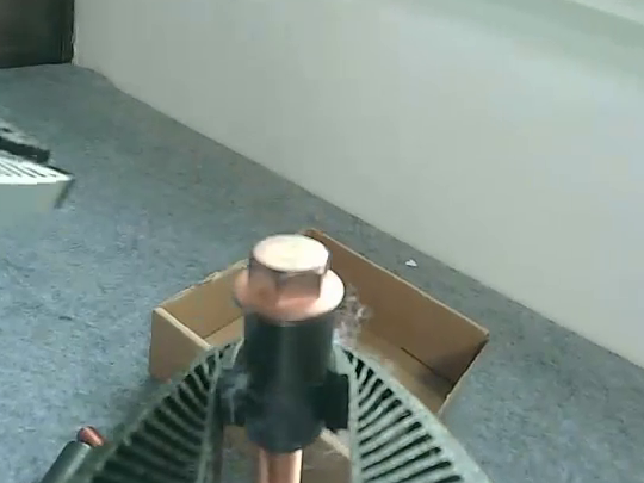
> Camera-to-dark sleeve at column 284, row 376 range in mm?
104 mm.
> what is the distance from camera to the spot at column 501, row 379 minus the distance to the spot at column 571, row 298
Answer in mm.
-70 mm.
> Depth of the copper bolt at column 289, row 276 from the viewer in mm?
97 mm.
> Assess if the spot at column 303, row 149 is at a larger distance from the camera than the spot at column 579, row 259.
Yes.
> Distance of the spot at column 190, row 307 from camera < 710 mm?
Yes.
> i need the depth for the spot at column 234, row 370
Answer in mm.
109 mm.
